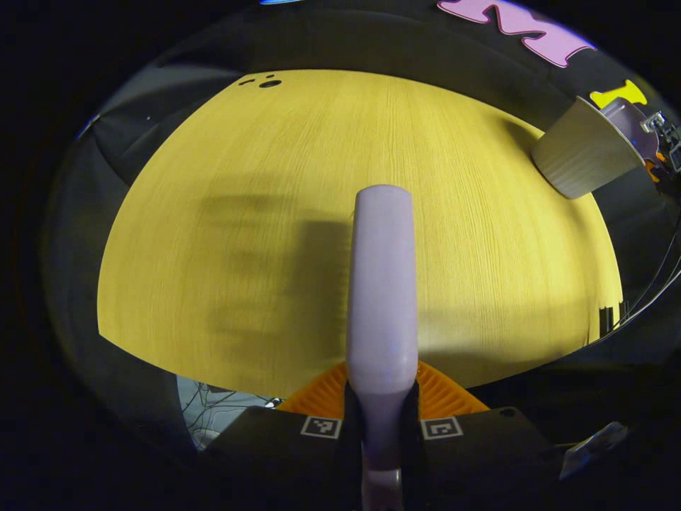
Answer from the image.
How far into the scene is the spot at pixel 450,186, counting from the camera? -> approximately 0.264 m
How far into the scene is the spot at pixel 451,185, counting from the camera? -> approximately 0.265 m
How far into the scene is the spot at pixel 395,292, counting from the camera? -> approximately 0.109 m
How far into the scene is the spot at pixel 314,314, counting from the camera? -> approximately 0.202 m
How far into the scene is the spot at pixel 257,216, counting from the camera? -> approximately 0.236 m
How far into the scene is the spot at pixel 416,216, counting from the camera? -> approximately 0.245 m
